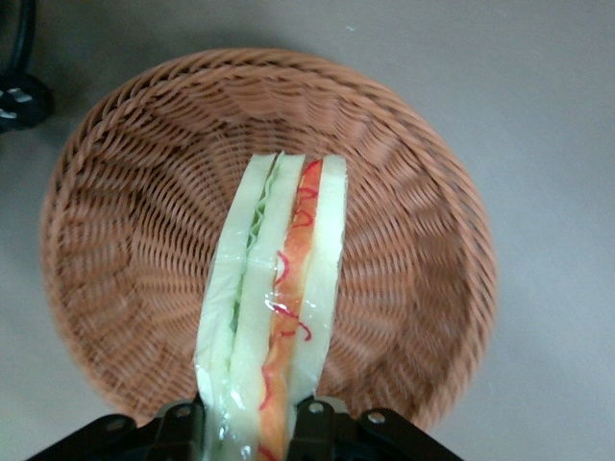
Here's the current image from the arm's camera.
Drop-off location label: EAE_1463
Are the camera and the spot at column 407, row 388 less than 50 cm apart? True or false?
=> true
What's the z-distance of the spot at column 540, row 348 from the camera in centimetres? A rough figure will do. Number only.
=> 28
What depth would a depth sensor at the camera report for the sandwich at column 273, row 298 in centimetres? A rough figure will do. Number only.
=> 13
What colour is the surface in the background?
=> Light grey.
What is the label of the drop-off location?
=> The drop-off location is labelled EAE_1463.
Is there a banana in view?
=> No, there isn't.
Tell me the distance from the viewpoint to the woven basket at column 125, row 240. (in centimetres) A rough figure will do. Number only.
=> 28
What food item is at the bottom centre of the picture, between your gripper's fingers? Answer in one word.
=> Sandwich
